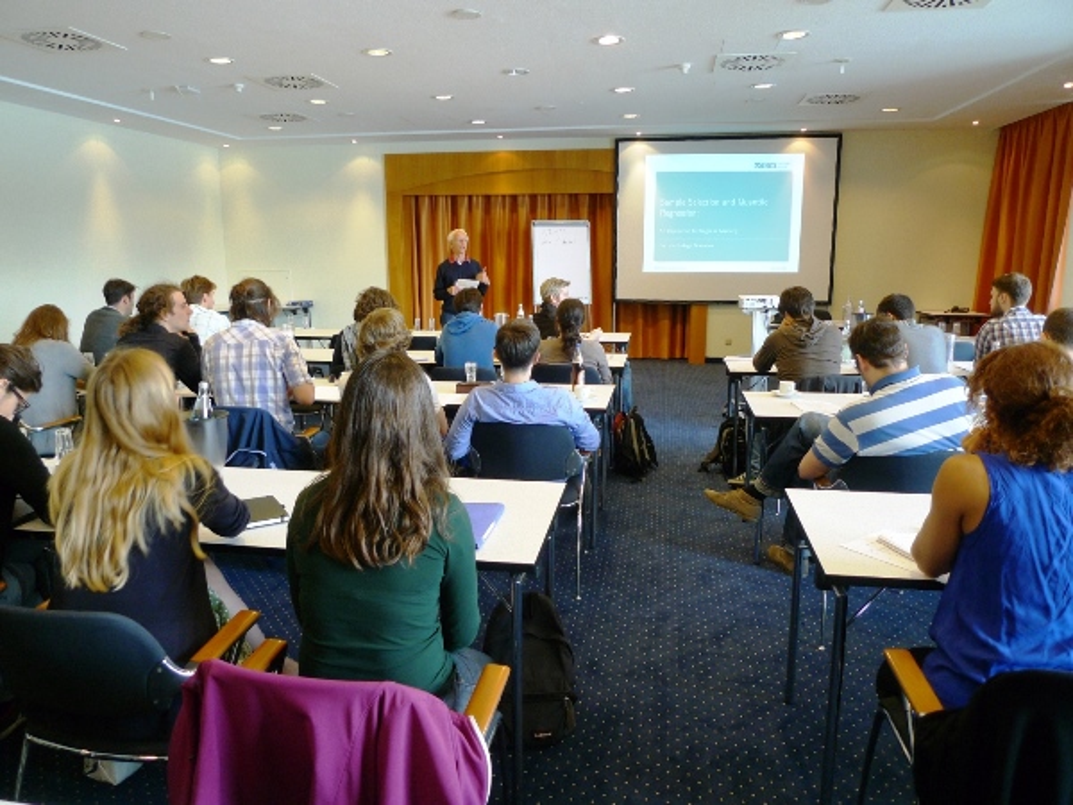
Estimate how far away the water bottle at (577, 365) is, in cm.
409.6
